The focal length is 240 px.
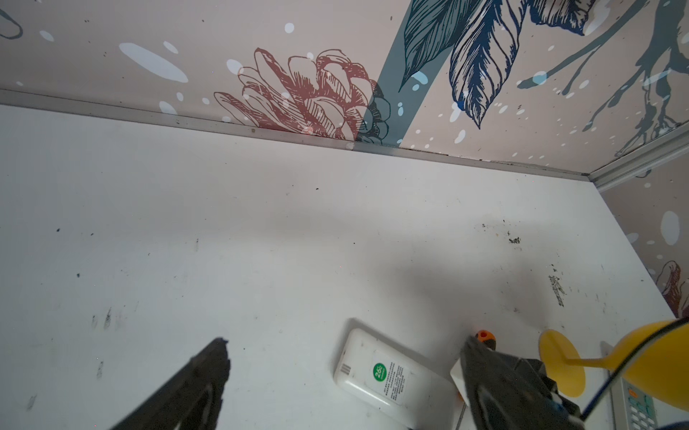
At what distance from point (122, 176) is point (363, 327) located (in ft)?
1.028

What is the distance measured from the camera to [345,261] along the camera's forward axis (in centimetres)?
30.4

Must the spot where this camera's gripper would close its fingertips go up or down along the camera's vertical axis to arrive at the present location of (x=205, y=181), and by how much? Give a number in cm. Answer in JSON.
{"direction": "up", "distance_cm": 8.3}

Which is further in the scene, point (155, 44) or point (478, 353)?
point (155, 44)

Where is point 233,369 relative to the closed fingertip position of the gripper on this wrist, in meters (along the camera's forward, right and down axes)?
(0.131, -0.101, 0.089)

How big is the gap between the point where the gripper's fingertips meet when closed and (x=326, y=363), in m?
0.186

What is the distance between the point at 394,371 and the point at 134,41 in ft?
1.445

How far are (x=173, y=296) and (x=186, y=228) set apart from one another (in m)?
0.068

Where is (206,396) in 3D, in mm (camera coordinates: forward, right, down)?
(81, -46, 58)

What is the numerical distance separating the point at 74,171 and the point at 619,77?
2.483 feet

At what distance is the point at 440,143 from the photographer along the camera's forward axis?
0.463 m

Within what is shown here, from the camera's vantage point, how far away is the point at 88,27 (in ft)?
0.831

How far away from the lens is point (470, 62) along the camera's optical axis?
34.1 cm

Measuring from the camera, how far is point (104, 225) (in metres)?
0.244

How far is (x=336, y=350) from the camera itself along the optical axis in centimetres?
25.9

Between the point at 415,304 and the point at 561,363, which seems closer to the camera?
the point at 415,304

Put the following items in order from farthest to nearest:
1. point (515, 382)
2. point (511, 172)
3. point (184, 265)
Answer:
1. point (511, 172)
2. point (184, 265)
3. point (515, 382)

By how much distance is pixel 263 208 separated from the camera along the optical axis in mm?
302

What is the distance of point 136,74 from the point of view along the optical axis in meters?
0.296

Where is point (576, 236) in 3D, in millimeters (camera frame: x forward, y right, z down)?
(467, 450, 49)

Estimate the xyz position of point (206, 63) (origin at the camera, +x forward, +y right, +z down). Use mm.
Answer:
(297, -168, -168)

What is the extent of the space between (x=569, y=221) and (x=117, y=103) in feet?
2.573

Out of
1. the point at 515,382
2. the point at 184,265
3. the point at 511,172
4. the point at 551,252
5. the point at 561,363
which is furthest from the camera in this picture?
the point at 511,172

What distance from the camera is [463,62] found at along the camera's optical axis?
34.0 cm

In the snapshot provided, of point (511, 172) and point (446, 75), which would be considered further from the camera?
point (511, 172)

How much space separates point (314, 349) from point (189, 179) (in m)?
0.233

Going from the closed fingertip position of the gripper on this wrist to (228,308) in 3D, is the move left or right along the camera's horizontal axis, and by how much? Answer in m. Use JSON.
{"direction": "left", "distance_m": 0.115}
